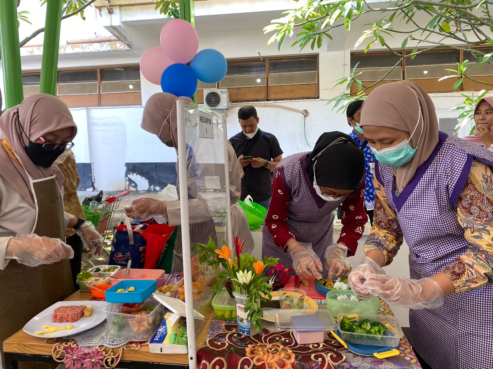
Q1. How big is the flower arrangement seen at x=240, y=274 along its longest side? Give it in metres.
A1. about 0.33 m

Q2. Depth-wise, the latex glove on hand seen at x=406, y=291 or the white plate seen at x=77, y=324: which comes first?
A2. the latex glove on hand

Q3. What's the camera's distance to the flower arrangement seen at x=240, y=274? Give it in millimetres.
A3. about 1287 mm

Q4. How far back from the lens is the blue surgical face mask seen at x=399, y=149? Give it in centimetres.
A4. about 127 cm

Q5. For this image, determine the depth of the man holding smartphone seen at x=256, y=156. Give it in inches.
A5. about 135 in

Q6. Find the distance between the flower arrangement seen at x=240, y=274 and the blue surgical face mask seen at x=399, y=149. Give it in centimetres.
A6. about 60 cm

